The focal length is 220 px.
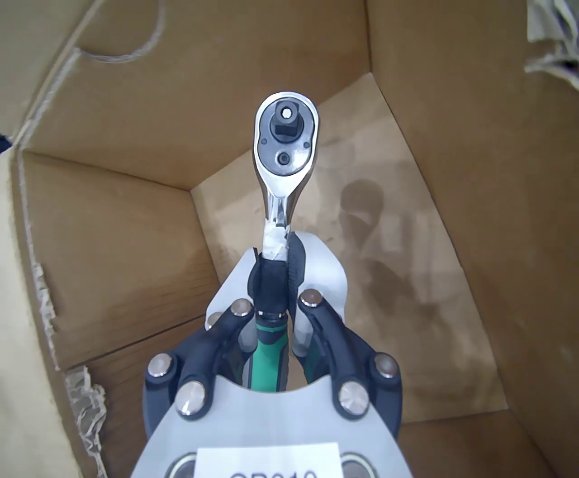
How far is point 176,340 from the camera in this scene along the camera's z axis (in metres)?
0.181

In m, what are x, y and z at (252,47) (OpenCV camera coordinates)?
(-0.021, -0.115, 0.125)

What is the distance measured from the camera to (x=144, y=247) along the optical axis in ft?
0.618

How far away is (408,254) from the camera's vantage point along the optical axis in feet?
0.562

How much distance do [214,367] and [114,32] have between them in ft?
0.486

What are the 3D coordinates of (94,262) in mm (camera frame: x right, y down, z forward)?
(-137, 17, 151)

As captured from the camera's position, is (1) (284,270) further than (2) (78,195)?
No

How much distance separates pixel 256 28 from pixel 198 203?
18.5 centimetres

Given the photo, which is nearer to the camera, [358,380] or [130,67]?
[358,380]

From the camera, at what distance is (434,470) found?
0.131m

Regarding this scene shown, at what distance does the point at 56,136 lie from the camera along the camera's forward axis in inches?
4.88

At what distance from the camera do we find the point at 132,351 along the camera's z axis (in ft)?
0.491

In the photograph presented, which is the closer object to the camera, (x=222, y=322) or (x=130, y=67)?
(x=222, y=322)

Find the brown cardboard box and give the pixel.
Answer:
(429,91)

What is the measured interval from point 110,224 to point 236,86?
0.473 feet

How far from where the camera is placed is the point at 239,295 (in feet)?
0.299

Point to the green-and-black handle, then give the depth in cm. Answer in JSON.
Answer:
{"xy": [286, 135], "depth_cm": 9.7}

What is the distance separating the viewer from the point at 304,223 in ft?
0.676

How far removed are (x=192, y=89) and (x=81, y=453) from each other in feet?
0.717
